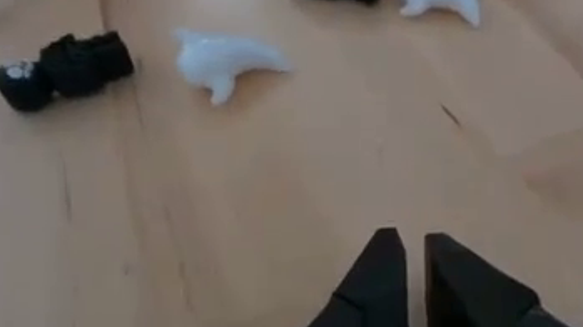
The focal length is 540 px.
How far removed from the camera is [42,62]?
0.547 ft

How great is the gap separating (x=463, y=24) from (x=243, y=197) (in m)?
0.098

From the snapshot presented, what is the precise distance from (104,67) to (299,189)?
0.240 ft

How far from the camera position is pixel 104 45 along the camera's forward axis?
0.169 m

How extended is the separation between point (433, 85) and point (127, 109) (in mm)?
89

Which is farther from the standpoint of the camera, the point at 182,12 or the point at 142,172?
the point at 182,12

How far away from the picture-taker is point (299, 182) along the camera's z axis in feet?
0.453

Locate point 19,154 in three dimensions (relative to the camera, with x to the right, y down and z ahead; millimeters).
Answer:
(-70, -2, 157)

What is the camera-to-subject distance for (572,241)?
0.117 m

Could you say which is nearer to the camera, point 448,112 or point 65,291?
point 65,291

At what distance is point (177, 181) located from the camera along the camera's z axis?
14.3 cm

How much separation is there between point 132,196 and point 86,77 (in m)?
0.046

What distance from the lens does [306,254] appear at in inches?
4.86

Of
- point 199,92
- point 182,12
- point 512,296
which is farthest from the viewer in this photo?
point 182,12

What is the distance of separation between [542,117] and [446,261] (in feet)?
0.256

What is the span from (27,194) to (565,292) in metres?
0.131

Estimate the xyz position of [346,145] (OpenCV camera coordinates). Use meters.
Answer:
(0.015, -0.005, 0.145)

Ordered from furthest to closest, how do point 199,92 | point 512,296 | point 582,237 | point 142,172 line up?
1. point 199,92
2. point 142,172
3. point 582,237
4. point 512,296

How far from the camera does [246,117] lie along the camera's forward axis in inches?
6.19

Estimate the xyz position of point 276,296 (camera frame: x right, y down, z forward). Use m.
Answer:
(-0.003, 0.028, 0.118)

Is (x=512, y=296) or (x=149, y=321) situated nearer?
(x=512, y=296)

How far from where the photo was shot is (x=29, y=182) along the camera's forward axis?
15.0cm

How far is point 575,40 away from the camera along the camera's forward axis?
0.166 meters
